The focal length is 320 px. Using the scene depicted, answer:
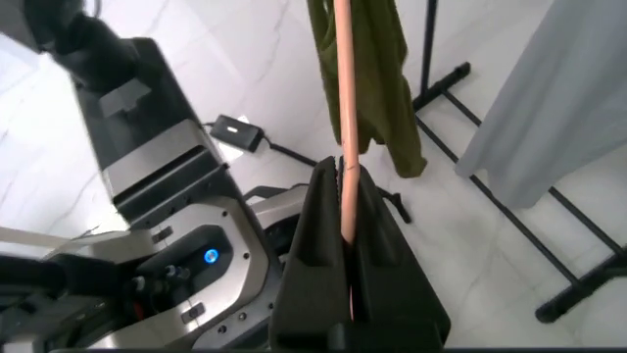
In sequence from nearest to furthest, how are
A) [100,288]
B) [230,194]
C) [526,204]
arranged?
[100,288]
[230,194]
[526,204]

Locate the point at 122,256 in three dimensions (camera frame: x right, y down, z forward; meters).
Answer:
(-0.219, 0.094, 0.360)

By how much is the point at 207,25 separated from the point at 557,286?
174.0 cm

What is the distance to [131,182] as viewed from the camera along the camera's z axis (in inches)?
16.26

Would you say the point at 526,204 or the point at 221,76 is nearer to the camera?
the point at 526,204

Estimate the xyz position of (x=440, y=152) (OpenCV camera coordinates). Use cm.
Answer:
(43.2, -7.4, 107.1)

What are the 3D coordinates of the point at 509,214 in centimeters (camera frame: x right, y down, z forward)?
(59.6, 12.1, 95.0)

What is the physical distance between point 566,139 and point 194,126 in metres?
0.595

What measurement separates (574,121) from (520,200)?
31.1cm

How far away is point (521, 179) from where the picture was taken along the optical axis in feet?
2.146

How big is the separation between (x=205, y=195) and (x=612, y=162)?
3.790 feet

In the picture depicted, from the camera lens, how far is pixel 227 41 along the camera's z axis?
1.492 meters

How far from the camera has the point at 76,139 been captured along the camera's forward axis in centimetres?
147.1

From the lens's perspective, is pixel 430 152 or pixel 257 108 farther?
pixel 257 108

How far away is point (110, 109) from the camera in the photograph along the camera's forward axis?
1.513 ft

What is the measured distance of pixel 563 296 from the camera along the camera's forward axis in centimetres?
82.9

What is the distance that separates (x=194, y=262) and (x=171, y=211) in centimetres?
7.7

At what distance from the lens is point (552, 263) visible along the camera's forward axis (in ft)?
2.884

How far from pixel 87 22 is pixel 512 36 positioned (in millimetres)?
1304

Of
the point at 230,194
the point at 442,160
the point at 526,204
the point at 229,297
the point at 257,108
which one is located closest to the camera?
the point at 229,297

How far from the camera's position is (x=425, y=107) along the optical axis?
114.0cm

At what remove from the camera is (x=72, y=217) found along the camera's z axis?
1.319m

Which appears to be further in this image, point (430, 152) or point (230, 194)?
point (430, 152)
